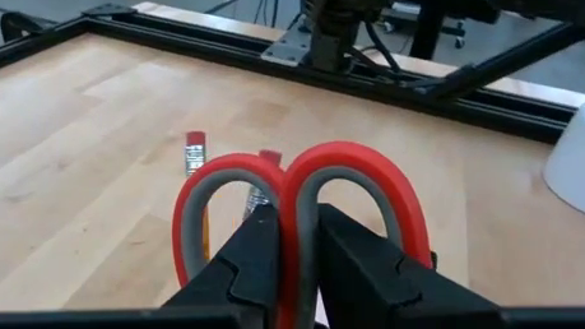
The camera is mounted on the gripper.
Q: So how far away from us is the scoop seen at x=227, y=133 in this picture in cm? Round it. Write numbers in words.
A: no scoop visible
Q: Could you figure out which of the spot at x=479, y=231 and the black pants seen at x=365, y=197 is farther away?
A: black pants not found
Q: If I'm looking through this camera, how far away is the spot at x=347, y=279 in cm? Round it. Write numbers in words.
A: eight centimetres
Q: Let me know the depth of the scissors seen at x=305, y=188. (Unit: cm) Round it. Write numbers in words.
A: ten centimetres
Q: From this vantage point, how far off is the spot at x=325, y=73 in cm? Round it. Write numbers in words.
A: fifty centimetres
